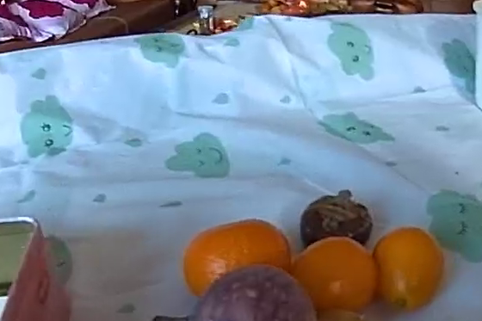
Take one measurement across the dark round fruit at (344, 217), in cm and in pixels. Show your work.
Real size ~ 3.7 cm
Opposite edges: (300, 218), (371, 217)
Size in pixels = sqrt((371 - 300)**2 + (218 - 217)**2) = 71 px
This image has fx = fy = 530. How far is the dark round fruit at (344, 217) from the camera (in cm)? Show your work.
Depth = focal length * real size / size in pixels = 530 * 3.7 / 71 = 27.6 cm
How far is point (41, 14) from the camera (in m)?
2.511
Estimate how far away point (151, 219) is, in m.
0.301
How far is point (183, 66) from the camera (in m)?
0.433
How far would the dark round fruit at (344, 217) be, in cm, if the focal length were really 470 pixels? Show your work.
Depth = focal length * real size / size in pixels = 470 * 3.7 / 71 = 24.5 cm
